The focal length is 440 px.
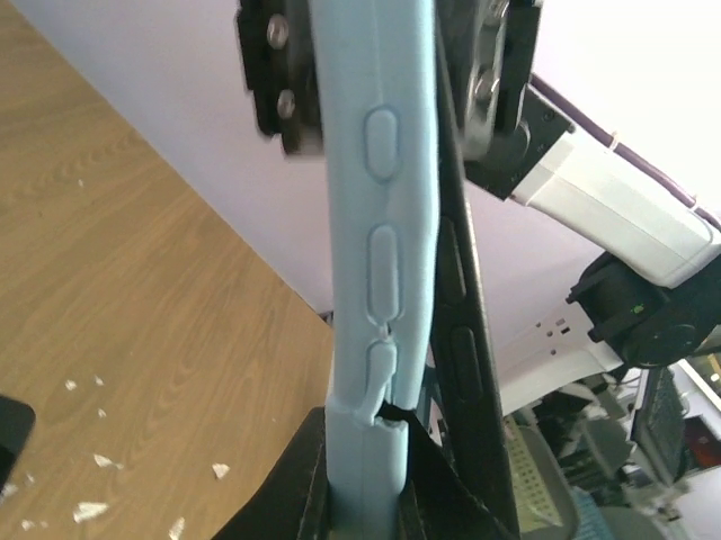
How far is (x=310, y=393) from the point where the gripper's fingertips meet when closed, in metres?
0.508

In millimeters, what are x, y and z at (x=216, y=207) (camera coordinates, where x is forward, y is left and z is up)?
(662, 213, 101)

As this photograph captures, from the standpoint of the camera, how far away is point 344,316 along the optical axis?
0.173ft

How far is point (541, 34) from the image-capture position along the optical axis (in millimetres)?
559

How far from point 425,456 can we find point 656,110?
711 millimetres

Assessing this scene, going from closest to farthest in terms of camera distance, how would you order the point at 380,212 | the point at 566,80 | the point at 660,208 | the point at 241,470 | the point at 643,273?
the point at 380,212 → the point at 660,208 → the point at 643,273 → the point at 241,470 → the point at 566,80

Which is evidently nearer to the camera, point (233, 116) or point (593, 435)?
point (233, 116)

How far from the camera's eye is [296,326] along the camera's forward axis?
64.7 cm

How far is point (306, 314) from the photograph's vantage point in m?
0.691

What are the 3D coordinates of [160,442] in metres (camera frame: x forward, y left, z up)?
(0.368, 0.166, -0.141)

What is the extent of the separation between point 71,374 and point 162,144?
384 mm

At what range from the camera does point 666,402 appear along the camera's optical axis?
0.734 meters

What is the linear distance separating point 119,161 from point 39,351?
0.899 feet

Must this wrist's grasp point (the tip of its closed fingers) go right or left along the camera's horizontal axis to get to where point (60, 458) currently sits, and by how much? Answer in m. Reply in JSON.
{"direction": "left", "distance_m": 0.205}

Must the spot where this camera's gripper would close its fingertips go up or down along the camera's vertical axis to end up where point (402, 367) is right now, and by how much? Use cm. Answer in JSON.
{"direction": "up", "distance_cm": 2.3}

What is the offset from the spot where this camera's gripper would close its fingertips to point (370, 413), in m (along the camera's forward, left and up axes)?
(-0.039, -0.001, 0.016)

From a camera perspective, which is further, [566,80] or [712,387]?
[712,387]

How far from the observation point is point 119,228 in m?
0.460

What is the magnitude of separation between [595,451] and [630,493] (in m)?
0.316

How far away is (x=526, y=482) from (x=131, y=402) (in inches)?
32.83

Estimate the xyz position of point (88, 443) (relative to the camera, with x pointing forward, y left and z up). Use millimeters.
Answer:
(319, 197, -124)

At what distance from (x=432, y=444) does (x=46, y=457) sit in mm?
326

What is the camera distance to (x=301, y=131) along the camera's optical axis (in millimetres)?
155

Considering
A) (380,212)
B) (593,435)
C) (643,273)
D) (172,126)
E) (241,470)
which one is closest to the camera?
(380,212)

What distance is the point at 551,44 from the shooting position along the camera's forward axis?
22.25 inches

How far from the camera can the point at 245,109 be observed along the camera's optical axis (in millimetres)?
616

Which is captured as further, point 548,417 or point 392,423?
point 548,417
